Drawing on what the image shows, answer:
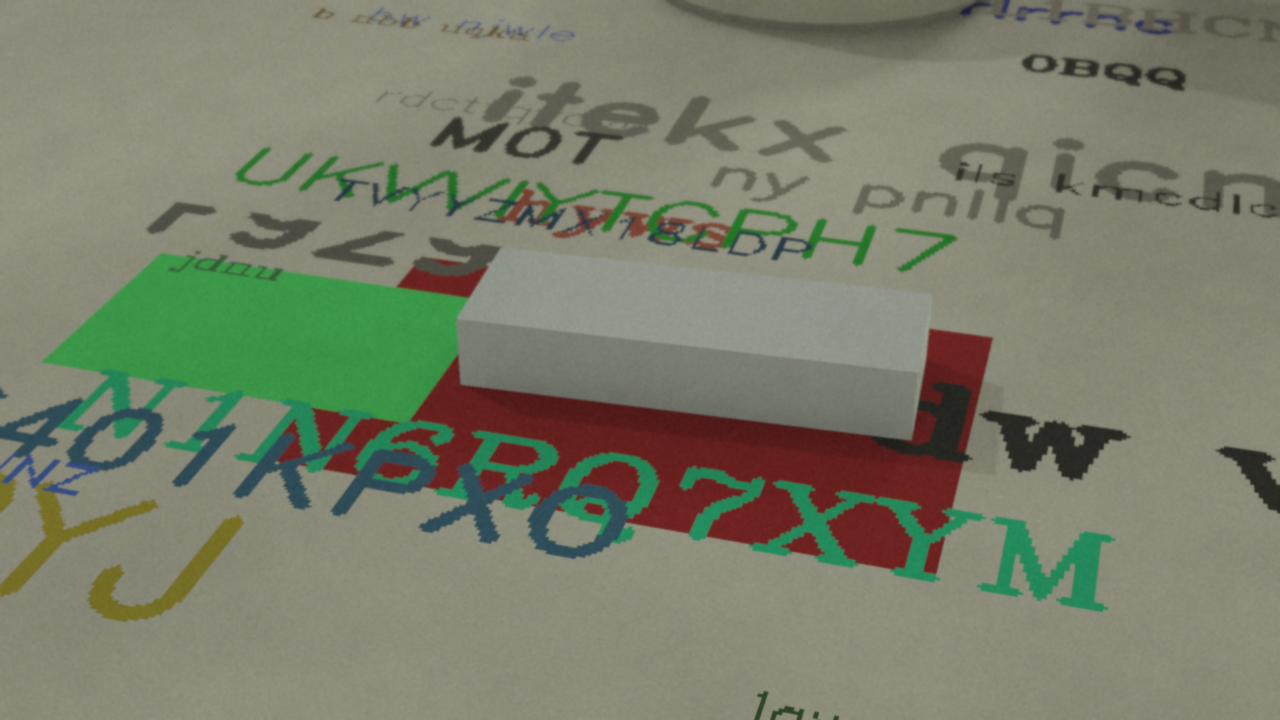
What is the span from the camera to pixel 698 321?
0.334 meters

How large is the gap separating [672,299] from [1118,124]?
0.531 ft

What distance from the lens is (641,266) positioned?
353mm

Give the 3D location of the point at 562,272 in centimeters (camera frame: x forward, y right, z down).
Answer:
(35.1, -1.5, -1.7)

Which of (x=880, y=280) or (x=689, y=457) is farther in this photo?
(x=880, y=280)

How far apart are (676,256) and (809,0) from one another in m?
0.135

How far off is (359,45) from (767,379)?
0.705 feet

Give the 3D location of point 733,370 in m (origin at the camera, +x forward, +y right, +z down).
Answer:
(0.327, 0.017, 0.002)

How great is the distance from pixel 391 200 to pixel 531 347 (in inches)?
3.60

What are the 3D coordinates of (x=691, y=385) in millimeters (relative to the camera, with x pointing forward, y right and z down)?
(331, 10, 5)

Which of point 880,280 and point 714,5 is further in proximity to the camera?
point 714,5

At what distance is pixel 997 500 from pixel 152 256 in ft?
0.632

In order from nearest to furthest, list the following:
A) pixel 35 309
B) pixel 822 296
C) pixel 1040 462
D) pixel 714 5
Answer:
pixel 1040 462, pixel 822 296, pixel 35 309, pixel 714 5

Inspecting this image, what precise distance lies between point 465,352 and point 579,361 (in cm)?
2.3

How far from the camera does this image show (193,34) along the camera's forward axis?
50.0 cm

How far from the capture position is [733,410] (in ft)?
1.089

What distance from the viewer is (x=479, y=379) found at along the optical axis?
342 millimetres

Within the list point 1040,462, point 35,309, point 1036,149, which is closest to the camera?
point 1040,462

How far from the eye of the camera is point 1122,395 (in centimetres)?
33.9

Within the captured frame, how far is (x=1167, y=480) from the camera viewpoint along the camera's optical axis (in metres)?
0.315

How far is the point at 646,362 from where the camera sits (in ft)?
1.085

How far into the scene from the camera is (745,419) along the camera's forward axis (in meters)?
0.332
